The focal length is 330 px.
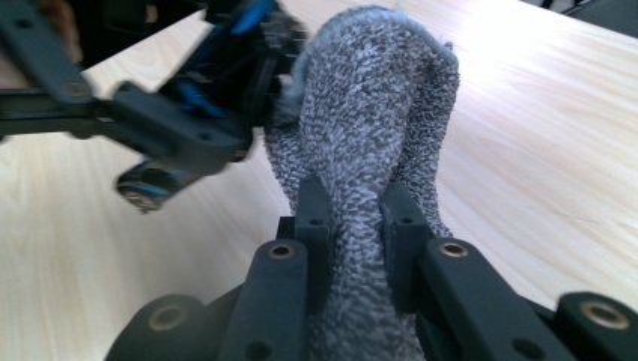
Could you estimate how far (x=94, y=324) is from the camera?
0.747ft

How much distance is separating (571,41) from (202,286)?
0.379 metres

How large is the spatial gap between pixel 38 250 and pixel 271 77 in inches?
11.21

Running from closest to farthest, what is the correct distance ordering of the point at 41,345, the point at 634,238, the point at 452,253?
the point at 452,253 < the point at 634,238 < the point at 41,345

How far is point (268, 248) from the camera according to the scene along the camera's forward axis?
0.236 feet

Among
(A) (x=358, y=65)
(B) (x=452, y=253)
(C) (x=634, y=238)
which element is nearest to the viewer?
(B) (x=452, y=253)

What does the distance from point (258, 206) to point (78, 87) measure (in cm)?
17.4

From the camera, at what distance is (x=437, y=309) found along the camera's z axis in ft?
0.215

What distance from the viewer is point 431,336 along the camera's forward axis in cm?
6.4

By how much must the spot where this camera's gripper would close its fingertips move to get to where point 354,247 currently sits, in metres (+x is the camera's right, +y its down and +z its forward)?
(0.000, 0.010, -0.030)

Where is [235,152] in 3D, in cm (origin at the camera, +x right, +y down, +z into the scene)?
(-2.9, -0.9, 11.4)

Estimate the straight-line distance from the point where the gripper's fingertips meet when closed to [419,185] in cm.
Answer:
2.9

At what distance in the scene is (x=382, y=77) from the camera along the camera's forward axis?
9.0cm

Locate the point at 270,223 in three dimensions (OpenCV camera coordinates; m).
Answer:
(-0.037, 0.033, 0.248)

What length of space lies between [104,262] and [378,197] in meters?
0.256

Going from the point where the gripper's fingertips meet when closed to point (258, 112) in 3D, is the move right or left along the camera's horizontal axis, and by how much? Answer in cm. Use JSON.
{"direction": "left", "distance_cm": 3.2}

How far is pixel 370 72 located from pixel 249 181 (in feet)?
0.655

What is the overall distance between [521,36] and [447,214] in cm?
21.2

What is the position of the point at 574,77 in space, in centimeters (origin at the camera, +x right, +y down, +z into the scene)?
(21.5, -8.6, 27.4)

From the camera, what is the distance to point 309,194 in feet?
0.297

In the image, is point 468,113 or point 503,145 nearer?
point 503,145

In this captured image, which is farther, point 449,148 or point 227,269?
point 449,148

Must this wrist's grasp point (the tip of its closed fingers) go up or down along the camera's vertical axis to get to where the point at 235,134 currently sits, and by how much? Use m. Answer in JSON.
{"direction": "up", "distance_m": 0.022}

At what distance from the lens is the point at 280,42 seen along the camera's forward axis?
129 millimetres

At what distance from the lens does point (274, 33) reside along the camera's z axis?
0.422 ft

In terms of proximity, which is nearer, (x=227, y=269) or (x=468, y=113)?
(x=227, y=269)

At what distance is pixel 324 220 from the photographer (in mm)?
79
